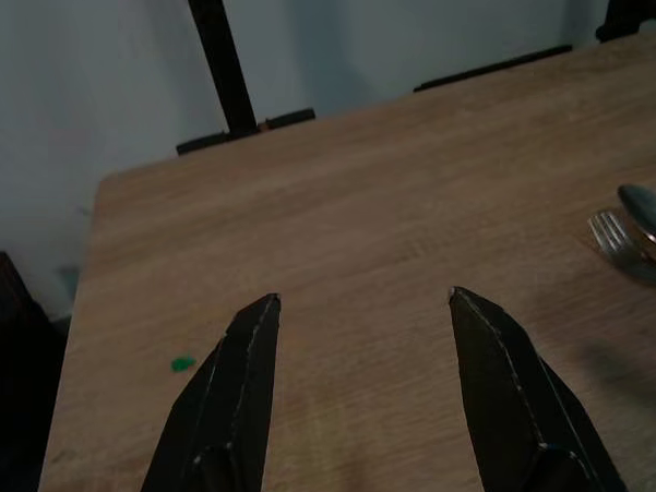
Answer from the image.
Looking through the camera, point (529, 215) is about 30.8 centimetres away.
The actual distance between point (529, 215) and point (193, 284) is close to 23.7 centimetres.
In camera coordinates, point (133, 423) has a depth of 22.6 centimetres.
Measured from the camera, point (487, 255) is 28.2 centimetres away.
